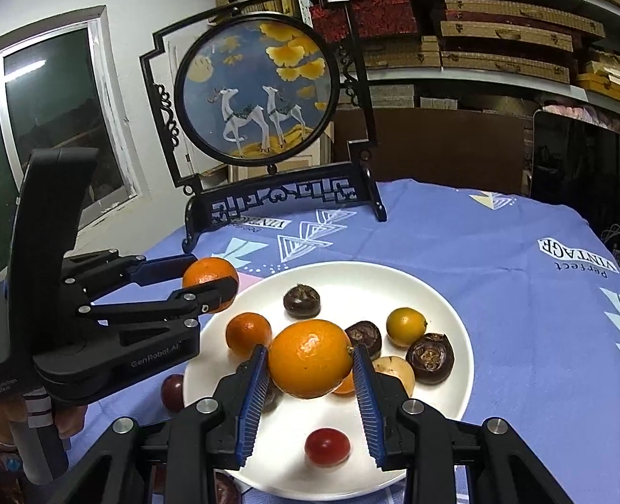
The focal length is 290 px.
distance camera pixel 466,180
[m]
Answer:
1.010 m
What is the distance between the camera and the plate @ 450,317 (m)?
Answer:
0.237 m
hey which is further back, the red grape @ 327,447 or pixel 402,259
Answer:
pixel 402,259
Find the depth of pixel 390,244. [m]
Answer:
0.424 m
